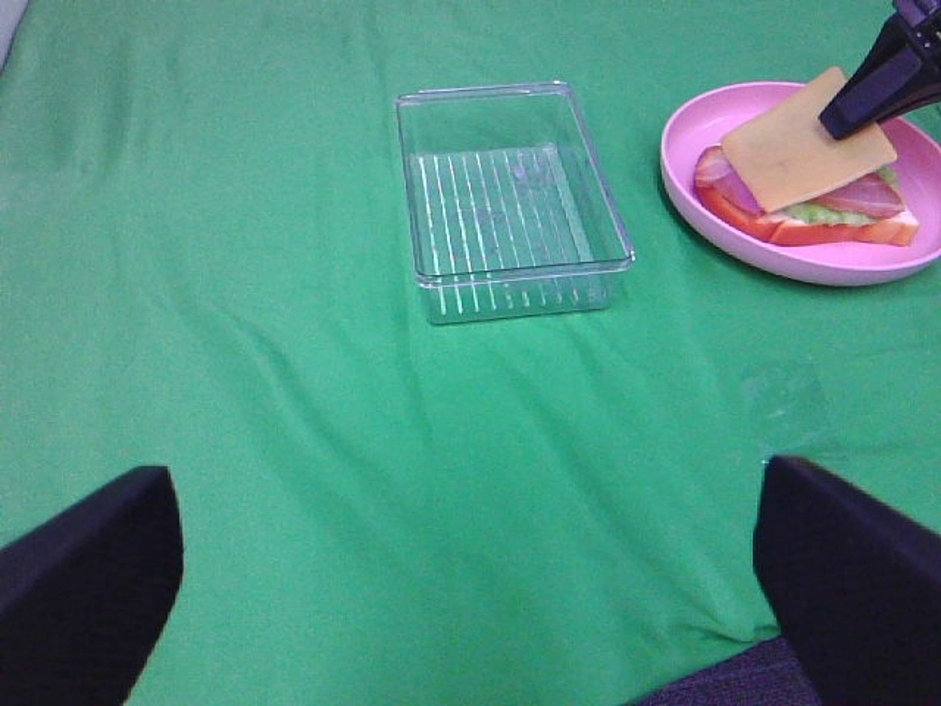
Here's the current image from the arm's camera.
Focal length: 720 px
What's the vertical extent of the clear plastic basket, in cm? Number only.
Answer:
4.8
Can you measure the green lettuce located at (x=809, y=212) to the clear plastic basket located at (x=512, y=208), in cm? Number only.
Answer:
20.2
